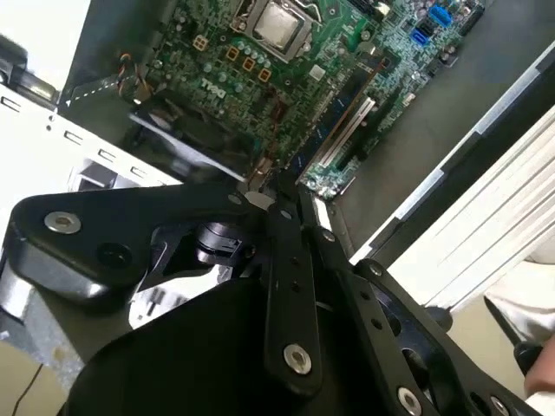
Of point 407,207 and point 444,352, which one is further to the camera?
point 407,207

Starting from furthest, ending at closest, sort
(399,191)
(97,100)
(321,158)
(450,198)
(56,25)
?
1. (321,158)
2. (399,191)
3. (97,100)
4. (450,198)
5. (56,25)

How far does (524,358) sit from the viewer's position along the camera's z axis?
2.382 feet

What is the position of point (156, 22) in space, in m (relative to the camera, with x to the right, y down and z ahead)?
(-0.113, -0.175, 0.320)

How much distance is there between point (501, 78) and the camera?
9.99 inches

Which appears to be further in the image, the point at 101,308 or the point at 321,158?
the point at 321,158

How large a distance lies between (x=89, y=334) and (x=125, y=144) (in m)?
0.196

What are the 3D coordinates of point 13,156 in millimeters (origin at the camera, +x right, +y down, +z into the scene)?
(-309, -60, 398)

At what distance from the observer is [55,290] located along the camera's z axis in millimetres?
64

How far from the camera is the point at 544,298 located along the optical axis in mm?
743

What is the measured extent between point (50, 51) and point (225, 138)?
0.437ft

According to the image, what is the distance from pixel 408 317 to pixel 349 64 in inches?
11.92

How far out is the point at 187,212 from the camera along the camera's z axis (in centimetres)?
9.3

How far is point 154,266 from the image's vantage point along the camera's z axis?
90mm

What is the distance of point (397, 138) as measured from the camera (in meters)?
0.353

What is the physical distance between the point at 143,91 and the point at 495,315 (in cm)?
98.1

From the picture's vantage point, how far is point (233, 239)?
107 mm

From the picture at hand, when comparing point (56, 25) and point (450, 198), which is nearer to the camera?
point (56, 25)

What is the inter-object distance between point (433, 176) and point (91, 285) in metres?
0.228

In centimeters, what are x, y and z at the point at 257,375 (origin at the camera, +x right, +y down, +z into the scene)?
(-0.4, 3.1, 6.2)

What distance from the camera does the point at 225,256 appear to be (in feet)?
0.358

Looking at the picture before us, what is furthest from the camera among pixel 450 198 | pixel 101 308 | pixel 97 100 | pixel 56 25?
pixel 97 100

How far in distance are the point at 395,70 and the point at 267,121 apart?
14.1cm
